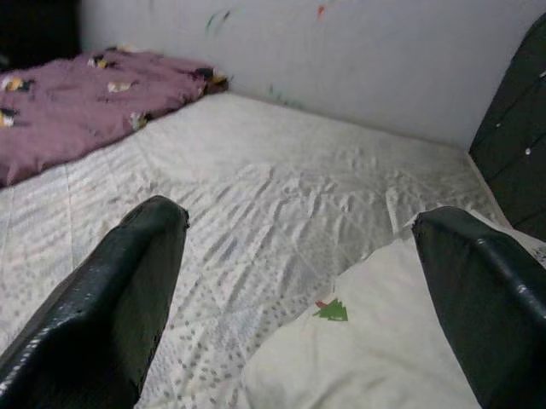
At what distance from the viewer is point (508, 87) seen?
1.153m

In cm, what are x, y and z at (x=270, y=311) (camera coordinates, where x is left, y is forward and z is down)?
(0.3, 55.6, 17.8)

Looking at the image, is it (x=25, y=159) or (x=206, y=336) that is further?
(x=25, y=159)

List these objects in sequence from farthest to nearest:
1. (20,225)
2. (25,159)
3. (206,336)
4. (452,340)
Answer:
(25,159) > (20,225) > (206,336) > (452,340)

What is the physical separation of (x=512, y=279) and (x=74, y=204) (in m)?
0.785

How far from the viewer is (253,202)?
81.8 centimetres

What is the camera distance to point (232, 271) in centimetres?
61.8

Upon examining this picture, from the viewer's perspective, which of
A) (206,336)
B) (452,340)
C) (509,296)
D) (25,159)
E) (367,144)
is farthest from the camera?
(367,144)

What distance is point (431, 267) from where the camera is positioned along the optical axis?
0.096 meters

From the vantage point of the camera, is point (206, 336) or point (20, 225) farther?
point (20, 225)

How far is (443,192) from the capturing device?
3.337 ft

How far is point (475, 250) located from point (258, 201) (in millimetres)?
755

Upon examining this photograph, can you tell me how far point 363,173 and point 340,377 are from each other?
0.787 m

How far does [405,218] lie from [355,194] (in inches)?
5.55

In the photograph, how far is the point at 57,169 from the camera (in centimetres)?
80.9

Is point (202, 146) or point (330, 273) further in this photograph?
point (202, 146)

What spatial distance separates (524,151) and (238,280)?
33.81 inches

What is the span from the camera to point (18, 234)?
613mm

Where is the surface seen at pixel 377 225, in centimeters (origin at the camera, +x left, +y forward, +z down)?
(-24.8, 82.3, 6.0)

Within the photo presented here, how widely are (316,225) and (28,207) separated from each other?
0.587 m

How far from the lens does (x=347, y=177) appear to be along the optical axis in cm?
100.8

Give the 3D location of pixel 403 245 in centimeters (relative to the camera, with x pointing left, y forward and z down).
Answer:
(-19.6, 51.9, 6.8)

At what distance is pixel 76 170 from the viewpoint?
81.5 cm
